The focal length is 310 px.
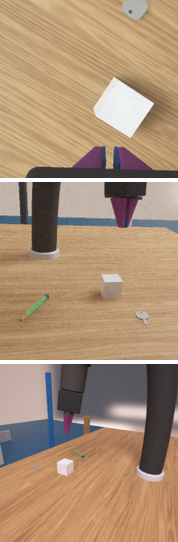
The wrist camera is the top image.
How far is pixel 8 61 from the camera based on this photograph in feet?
1.030

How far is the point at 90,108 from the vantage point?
1.062ft

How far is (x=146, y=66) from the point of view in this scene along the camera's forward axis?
32.1 centimetres

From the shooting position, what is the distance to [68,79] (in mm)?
319

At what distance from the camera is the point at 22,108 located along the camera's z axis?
0.320 meters

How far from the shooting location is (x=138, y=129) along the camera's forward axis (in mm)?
329

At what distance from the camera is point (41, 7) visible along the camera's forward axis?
0.309m

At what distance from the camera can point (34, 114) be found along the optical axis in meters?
0.322

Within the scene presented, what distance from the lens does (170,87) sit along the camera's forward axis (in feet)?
1.067

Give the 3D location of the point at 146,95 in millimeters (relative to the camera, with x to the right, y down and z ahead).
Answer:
(62, 7, 325)
